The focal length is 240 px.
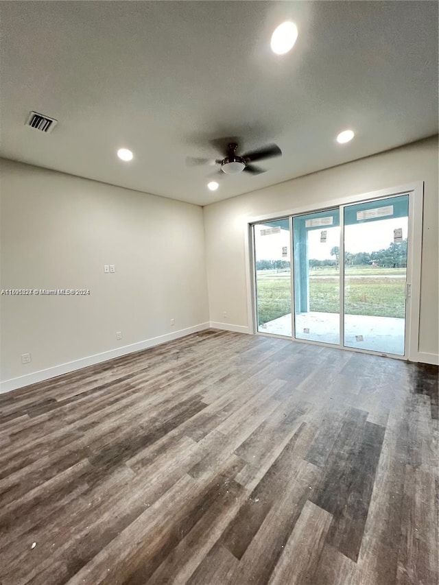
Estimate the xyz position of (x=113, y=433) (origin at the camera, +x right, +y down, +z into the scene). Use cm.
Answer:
(-92, 122, 204)

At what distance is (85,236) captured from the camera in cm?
354

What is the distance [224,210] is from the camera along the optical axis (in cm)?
492

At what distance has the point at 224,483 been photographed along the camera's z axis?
1.51 meters

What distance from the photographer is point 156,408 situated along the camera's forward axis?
93.4 inches

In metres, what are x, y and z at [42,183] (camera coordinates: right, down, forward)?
(-2.34, -1.44, 3.12)

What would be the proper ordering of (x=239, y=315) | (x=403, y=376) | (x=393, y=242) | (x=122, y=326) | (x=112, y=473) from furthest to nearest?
(x=239, y=315) → (x=122, y=326) → (x=393, y=242) → (x=403, y=376) → (x=112, y=473)

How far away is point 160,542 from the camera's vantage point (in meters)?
1.20

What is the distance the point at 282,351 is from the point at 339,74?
327 centimetres

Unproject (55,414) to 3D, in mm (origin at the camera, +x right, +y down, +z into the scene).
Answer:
(-1640, 1224, 2361)

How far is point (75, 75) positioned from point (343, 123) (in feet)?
8.01

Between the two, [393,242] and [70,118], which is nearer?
[70,118]

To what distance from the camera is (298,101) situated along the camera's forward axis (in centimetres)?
209

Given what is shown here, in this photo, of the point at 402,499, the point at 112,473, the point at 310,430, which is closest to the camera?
the point at 402,499

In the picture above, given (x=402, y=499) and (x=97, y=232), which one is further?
(x=97, y=232)

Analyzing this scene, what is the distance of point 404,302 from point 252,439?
287 cm

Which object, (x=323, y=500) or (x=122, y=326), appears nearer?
(x=323, y=500)

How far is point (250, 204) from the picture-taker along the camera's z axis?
179 inches

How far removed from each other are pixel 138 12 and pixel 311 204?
3175 mm

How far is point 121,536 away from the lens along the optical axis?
123cm

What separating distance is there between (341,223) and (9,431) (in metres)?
4.67

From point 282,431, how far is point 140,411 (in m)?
1.36

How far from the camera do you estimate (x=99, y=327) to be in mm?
3697
